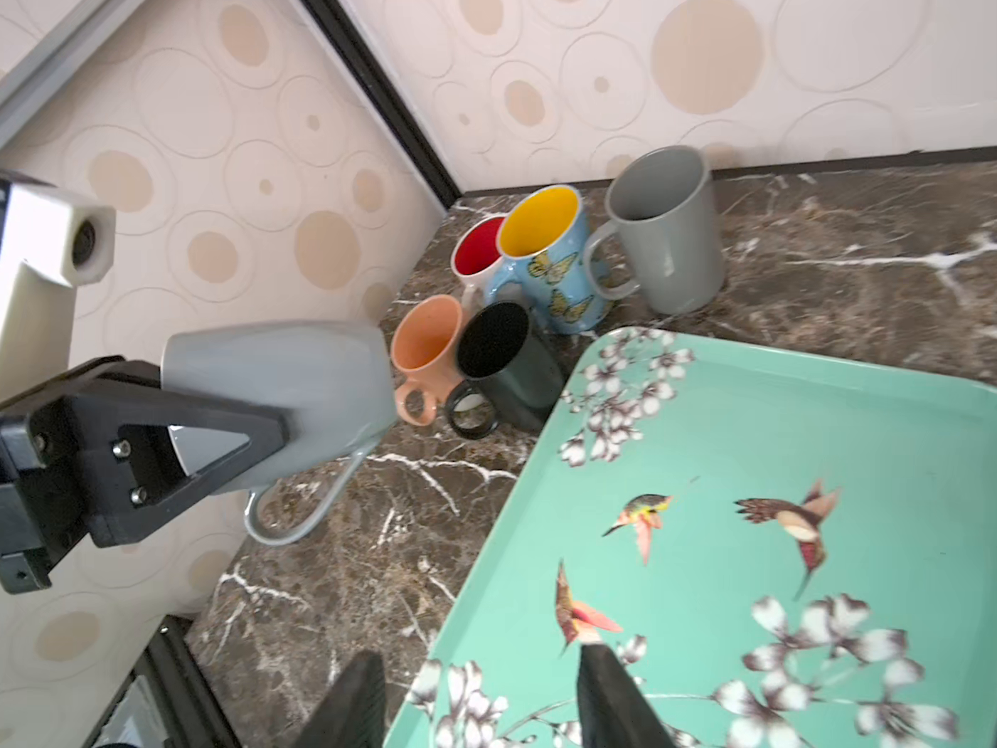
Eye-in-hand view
> Sideways and up-down adjustment to point the claw at the handle @ x=603, y=233? In metres, please. No need to be exact.
0.10 meters to the right, 0.03 meters up
> Sideways and up-down adjustment to point the claw at the tall grey mug @ x=669, y=174? In metres, please. No need to be exact.
0.16 meters to the right, 0.07 meters up
> Check whether the butterfly mug @ x=541, y=277 sits less than 0.2 meters away from the jaw tips. Write 1 for yes and 0 for no.
0
> if the hand moves 0.86 meters straight ahead, does it still fall short of the handle @ x=603, y=233
Write 1 for yes and 0 for no.
0
